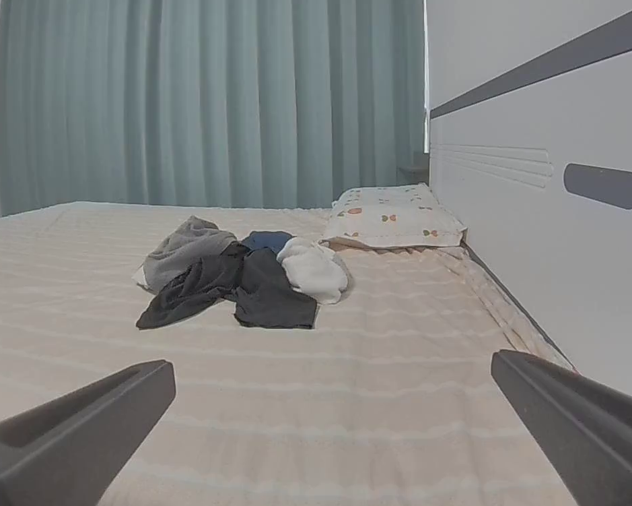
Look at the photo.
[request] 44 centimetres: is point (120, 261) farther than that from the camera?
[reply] Yes
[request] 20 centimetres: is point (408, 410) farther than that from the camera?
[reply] Yes
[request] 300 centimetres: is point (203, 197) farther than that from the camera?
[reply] No
